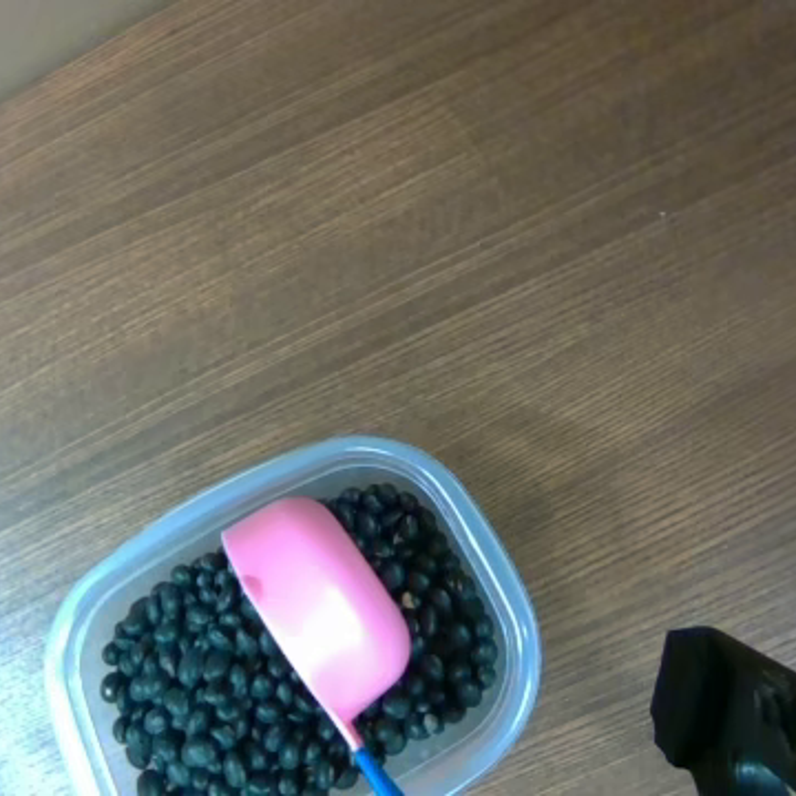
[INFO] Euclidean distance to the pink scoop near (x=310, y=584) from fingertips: 0.12 m.
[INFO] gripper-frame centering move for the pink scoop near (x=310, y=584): Left: 0.01 m; down: 0.07 m.
